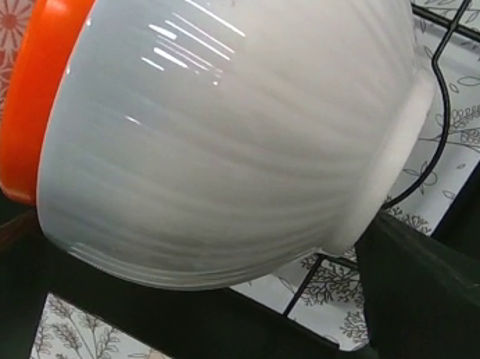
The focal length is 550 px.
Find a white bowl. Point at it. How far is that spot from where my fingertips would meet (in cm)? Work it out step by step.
Where the fingertips would meet: at (204, 219), depth ≈ 14.9 cm
White bowl: at (244, 94), depth ≈ 9.7 cm
Ahead = object depth − fingertip depth = 9.7 − 14.9 = -5.2 cm
Right of the fingertips ≈ 0.8 cm
Down from the fingertips ≈ -2.9 cm
Total distance = √(ahead² + right² + down²) = √((-5.2)² + 0.8² + (-2.9)²) = 6.0 cm
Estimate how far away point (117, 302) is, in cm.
17.9
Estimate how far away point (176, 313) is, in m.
0.188
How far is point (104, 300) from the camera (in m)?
0.178
